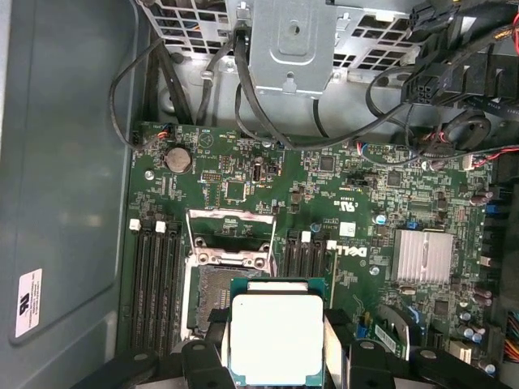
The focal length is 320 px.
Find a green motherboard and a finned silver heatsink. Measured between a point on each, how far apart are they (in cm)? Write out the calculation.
Green motherboard: pixel (325, 212), depth ~ 27.2 cm
Finned silver heatsink: pixel (422, 255), depth ~ 26.3 cm
Offset in the image plane ~ 8.6 cm
Depth offset = 27.2 - 26.3 = 0.9 cm
Distance = sqrt(offset in the image plane**2 + depth offset**2) = sqrt(8.6**2 + 0.9**2) = 8.6 cm
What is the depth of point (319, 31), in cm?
18.7
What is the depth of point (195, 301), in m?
0.270
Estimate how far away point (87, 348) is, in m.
0.229
